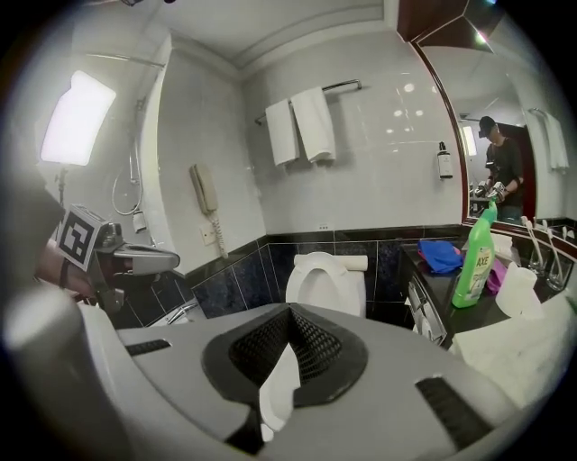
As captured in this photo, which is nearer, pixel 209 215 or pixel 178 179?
pixel 178 179

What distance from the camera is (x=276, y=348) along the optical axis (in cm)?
8.1

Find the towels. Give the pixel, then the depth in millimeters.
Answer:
(302, 124), 549 millimeters

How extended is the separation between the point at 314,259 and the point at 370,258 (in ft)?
1.128

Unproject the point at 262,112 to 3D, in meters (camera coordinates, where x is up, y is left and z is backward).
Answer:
(0.768, 0.170, -0.694)

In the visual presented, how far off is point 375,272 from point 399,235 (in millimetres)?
242

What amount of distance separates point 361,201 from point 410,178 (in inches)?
10.43

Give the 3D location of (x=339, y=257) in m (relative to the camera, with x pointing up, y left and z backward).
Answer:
(-0.134, -0.272, -0.712)

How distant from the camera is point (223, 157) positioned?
0.630 meters

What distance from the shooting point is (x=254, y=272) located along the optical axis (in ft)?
2.671

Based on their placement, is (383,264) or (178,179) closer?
(178,179)

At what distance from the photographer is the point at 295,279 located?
628 millimetres

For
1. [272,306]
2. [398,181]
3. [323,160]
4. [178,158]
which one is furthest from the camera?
[323,160]

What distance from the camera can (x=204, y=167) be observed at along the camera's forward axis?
0.490m

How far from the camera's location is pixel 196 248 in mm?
508

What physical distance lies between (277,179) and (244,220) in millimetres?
310

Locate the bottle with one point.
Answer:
(475, 257)

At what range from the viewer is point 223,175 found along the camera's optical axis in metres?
0.634

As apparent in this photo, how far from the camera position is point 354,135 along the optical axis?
0.540 meters
